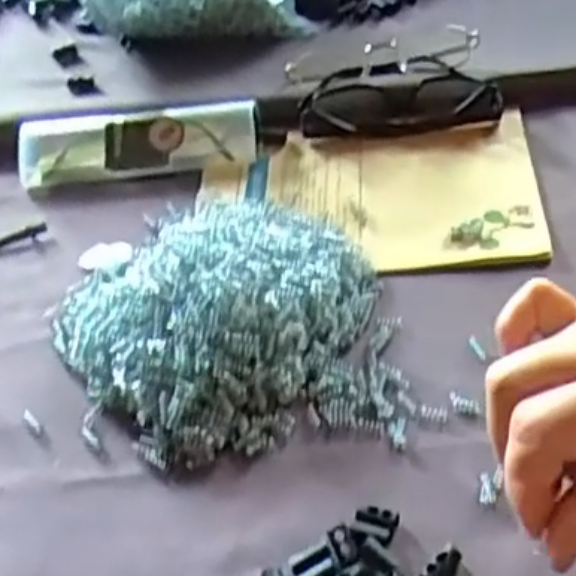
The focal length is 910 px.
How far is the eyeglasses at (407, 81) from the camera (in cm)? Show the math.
Endpoints: (296, 125), (494, 82)
Actual span ≈ 13.4 cm
Span in the image = √((494 - 296)² + (125 - 82)²) = 203 px
Distance from the camera = focal length × actual span / span in the image = 910 × 13.4 / 203 = 60.1 cm
